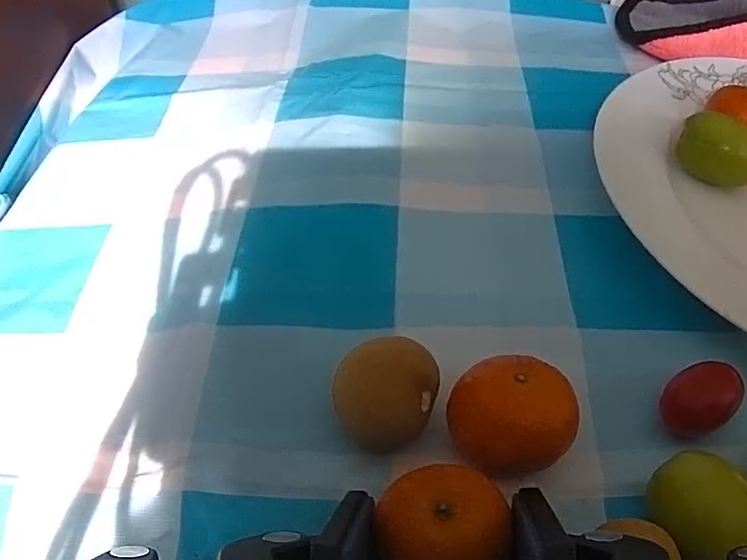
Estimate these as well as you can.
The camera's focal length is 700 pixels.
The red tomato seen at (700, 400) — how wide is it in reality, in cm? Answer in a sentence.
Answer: It measures about 1.9 centimetres.
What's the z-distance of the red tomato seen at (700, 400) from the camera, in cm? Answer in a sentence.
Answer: It's roughly 18.5 centimetres from the lens.
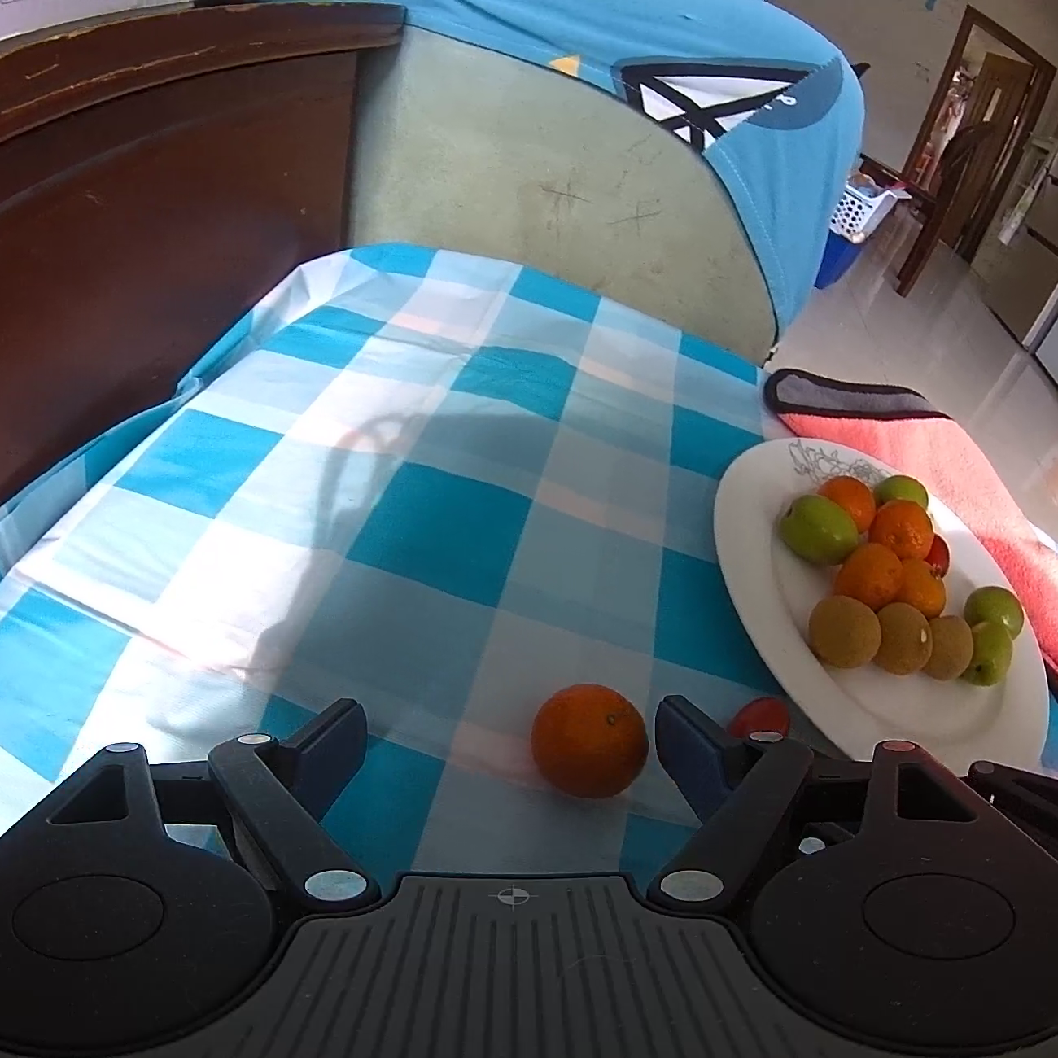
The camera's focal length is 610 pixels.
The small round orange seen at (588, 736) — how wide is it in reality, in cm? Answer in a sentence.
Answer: It measures about 3.3 centimetres.
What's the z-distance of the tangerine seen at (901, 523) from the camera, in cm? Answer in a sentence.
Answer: It's roughly 24.1 centimetres from the lens.
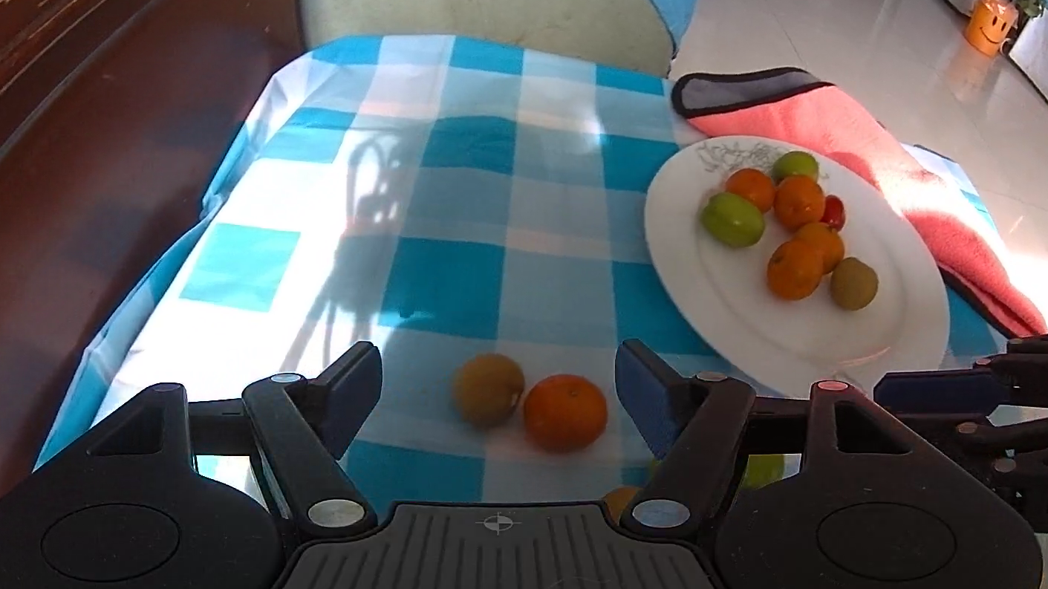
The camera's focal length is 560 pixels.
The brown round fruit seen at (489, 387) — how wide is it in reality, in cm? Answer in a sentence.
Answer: It measures about 3.1 centimetres.
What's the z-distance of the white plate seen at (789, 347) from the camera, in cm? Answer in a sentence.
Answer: It's roughly 24.7 centimetres from the lens.
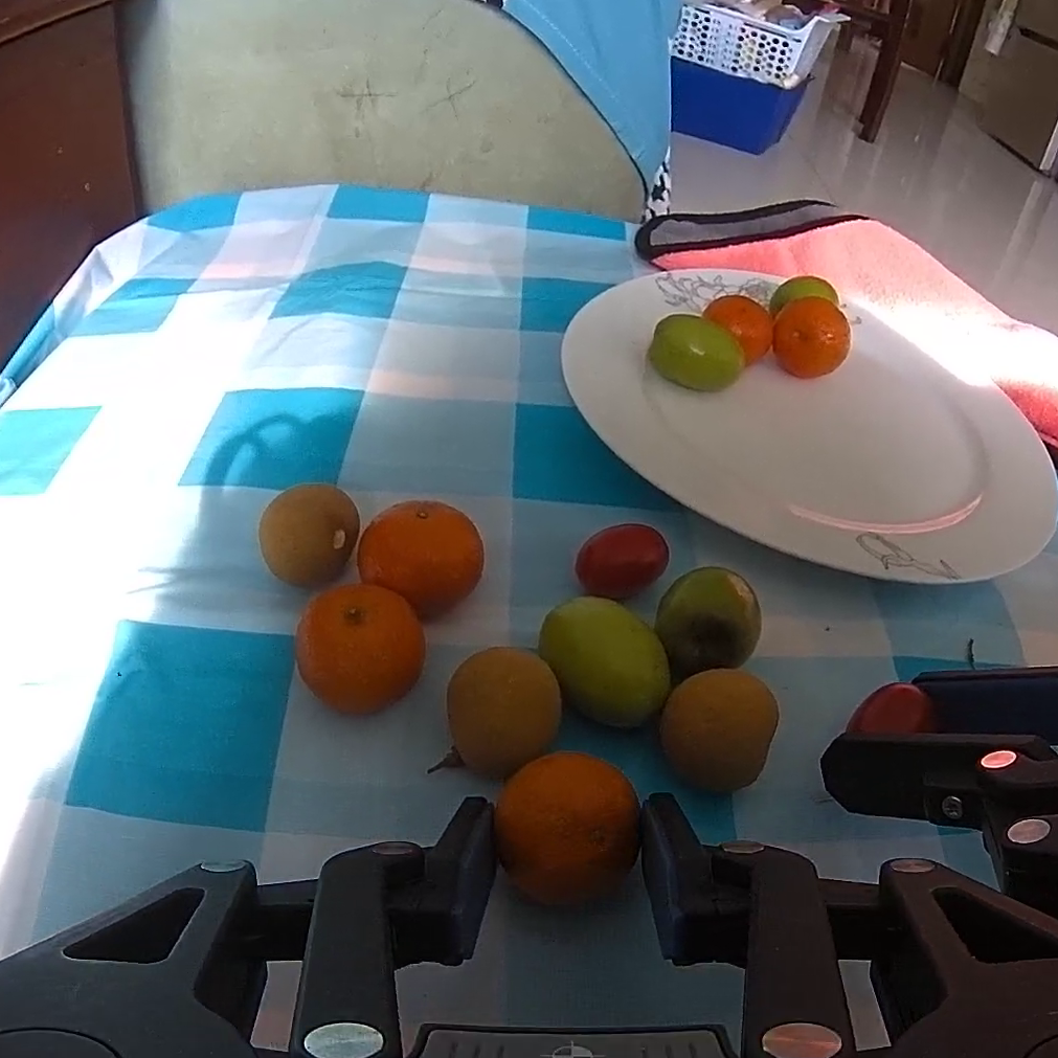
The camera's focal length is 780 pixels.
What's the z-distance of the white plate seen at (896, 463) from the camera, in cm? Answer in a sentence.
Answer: It's roughly 27.9 centimetres from the lens.
